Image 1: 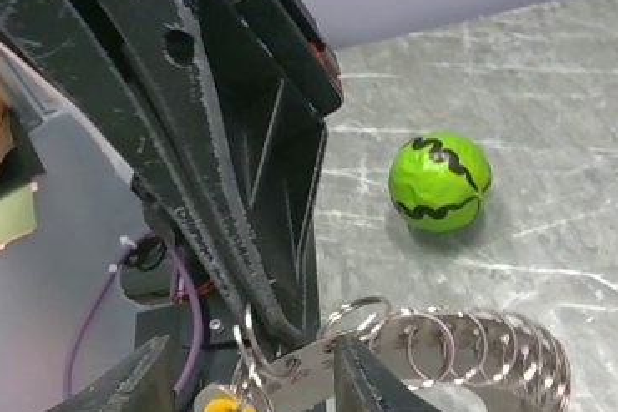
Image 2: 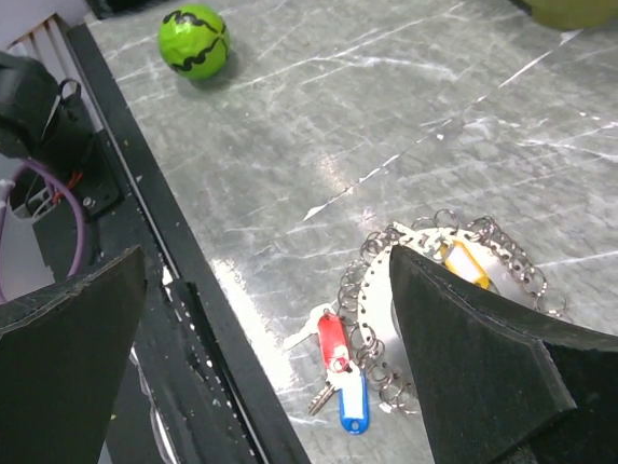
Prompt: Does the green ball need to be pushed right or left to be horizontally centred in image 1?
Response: left

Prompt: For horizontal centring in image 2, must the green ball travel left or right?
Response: right

